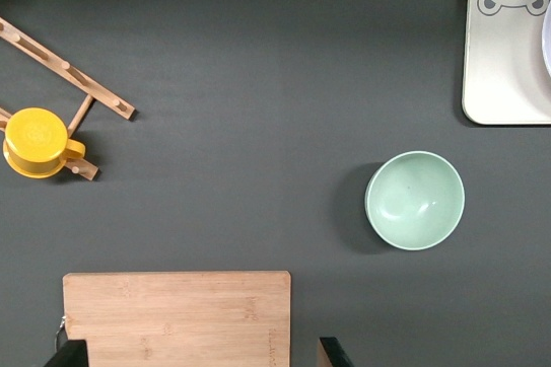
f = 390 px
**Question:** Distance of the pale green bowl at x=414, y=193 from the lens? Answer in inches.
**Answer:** It's 23 in away.

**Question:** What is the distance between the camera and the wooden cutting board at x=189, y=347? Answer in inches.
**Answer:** Roughly 23 in from the viewpoint.

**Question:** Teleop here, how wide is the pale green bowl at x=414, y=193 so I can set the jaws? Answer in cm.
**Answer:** Something like 14 cm.

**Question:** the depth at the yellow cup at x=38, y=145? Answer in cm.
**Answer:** 46 cm.

